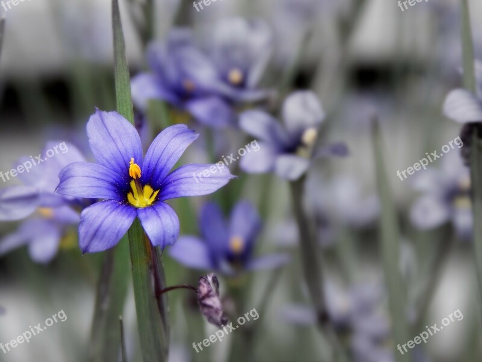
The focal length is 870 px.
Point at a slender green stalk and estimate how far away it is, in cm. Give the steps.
Location: (309, 250)
Edge pixels: (296, 181), (322, 318)
Apparent size = √((322 − 296)² + (318 − 181)²) = 139 px
True size ≈ 2.3 cm
Depth = focal length × true size / apparent size = 870 × 2.3 / 139 = 14.4 cm
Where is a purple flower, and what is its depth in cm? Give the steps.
Location: (132, 182)
Edge pixels: (59, 193), (225, 169)
Apparent size = √((225 − 59)² + (193 − 169)²) = 168 px
True size ≈ 2.2 cm
Depth = focal length × true size / apparent size = 870 × 2.2 / 168 = 11.4 cm
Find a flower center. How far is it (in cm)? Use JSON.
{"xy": [138, 190], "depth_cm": 11.9}
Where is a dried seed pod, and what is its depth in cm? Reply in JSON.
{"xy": [211, 300], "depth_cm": 11.2}
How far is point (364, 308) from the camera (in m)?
0.186
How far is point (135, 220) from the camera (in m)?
0.113
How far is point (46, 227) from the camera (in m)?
0.148
